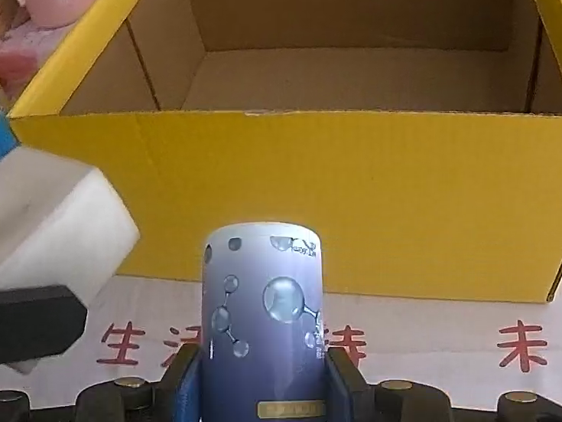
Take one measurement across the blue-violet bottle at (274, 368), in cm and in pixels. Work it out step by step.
Actual size ≈ 2.8 cm
Edges: (201, 370), (325, 368)
Size in pixels = √((325 − 201)² + (370 − 368)²) = 124 px
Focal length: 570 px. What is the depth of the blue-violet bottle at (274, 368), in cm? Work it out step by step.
Distance = focal length × actual size ÷ size in pixels = 570 × 2.8 ÷ 124 = 12.9 cm
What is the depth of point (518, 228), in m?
0.221
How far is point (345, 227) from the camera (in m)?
0.237
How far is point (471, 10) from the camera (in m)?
0.357
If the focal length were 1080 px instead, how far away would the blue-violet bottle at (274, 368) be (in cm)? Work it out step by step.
Distance = focal length × actual size ÷ size in pixels = 1080 × 2.8 ÷ 124 = 24.4 cm
